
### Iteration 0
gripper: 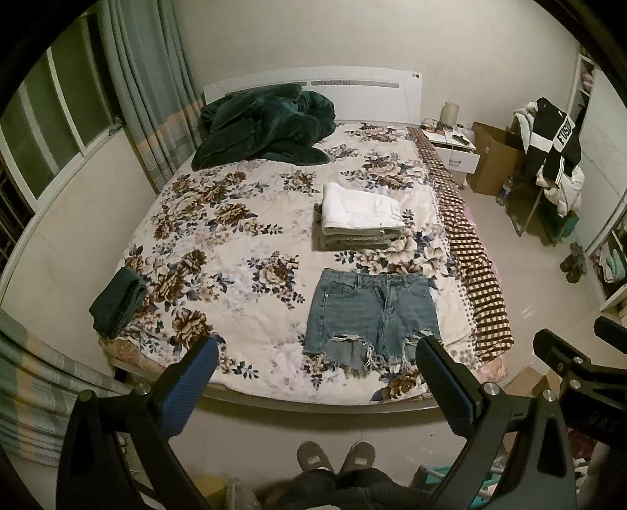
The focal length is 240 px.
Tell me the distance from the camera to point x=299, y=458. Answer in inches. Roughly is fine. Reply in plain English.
The camera is separated from point x=299, y=458 by 34 in.
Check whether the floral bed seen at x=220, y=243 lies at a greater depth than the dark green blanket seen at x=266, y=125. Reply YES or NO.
NO

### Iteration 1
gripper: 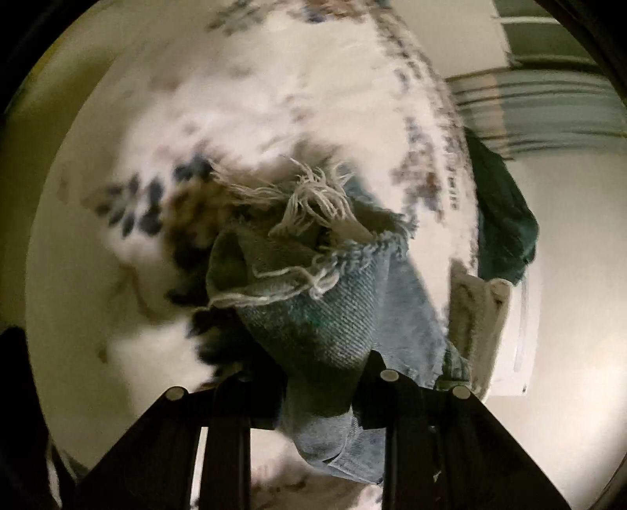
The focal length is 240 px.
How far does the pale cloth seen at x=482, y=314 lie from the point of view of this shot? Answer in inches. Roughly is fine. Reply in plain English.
In this image, the depth of the pale cloth seen at x=482, y=314 is roughly 15 in.
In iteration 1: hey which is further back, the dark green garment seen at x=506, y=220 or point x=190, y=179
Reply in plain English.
Comparing the dark green garment seen at x=506, y=220 with point x=190, y=179, the object at greater depth is the dark green garment seen at x=506, y=220.
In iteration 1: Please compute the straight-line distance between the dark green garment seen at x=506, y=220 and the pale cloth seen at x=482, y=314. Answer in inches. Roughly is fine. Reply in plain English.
The estimated distance from the pale cloth seen at x=482, y=314 to the dark green garment seen at x=506, y=220 is 33 in.
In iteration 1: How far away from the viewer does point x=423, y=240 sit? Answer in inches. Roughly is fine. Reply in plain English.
Point x=423, y=240 sits 14 in from the camera.
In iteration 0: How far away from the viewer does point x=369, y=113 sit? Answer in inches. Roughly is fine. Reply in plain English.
As far as I can tell, point x=369, y=113 is 67 in from the camera.
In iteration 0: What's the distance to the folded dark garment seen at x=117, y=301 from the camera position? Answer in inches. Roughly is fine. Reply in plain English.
The depth of the folded dark garment seen at x=117, y=301 is 30 in.
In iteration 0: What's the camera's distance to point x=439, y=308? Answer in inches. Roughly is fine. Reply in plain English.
The depth at point x=439, y=308 is 30 in.
